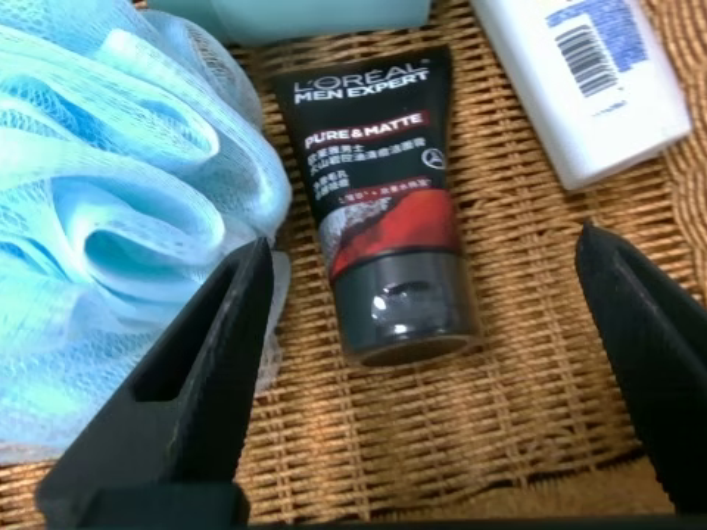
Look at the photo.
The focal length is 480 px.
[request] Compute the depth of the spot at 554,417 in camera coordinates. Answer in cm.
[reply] 18.4 centimeters
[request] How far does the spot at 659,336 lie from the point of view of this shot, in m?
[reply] 0.081 meters
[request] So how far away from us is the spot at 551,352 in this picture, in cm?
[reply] 18.8 centimeters
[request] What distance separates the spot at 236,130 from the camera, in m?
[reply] 0.125 meters
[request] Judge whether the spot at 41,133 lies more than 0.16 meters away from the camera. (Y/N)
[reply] N
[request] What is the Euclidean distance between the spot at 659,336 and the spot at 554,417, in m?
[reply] 0.116 meters
